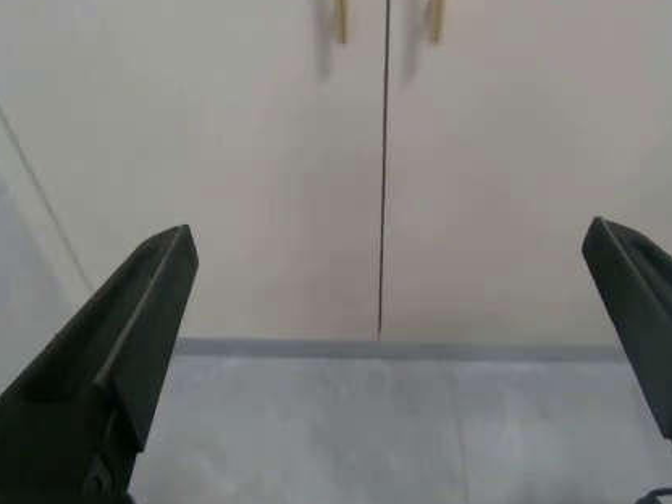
What is the distance between the camera and the surface at (380,222)?
61.0 centimeters

Which of the surface at (411,327) and the surface at (260,218) is at the greater distance from the camera?
the surface at (411,327)

How far do you reckon the surface at (411,327) is from the surface at (380,222)?
19.2 centimeters

Identify the one closer to the camera: the surface at (529,346) or the surface at (241,194).
the surface at (241,194)

What's the distance to the surface at (249,491) from the camera position?
72.0 centimeters

If I'm looking through this camera, how far away is the surface at (383,340)?
74.8 centimeters

If you measured straight from the surface at (383,340) to the surface at (529,346) with a ruler, what would you get?
21.6 centimeters

